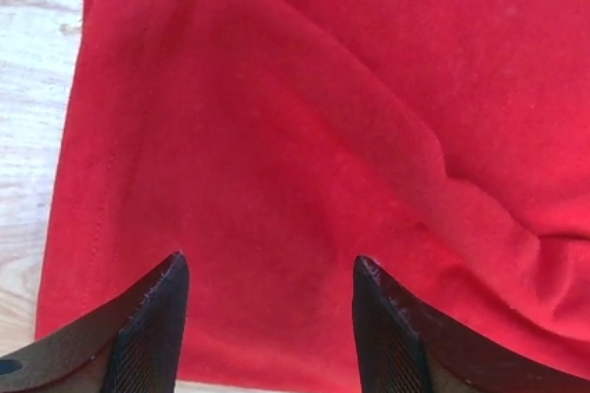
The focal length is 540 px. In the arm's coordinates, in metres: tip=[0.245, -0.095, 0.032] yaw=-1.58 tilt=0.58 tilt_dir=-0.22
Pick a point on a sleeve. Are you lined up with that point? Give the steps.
Sleeve: pixel (235, 171)
Going straight down, the gripper lands at: (261, 251)
Error right in the image ≈ -0.007 m
Error up in the image ≈ 0.025 m
Image right, in the arm's axes = (cos(yaw), sin(yaw)) = (cos(-1.58), sin(-1.58)) = (-0.009, -1.000)
Image up, in the arm's axes = (-sin(yaw), cos(yaw)) = (1.000, -0.009)
Move = error right × image right + error up × image up = -0.007 × (-0.009, -1.000) + 0.025 × (1.000, -0.009) = (0.025, 0.007) m
New position = tip + move = (0.245, -0.095) + (0.025, 0.007) = (0.270, -0.088) m
Length of the move = √(0.025² + 0.007²) = 0.026 m
Lined up (within 0.02 m)? 0.026 ≥ 0.02, so no
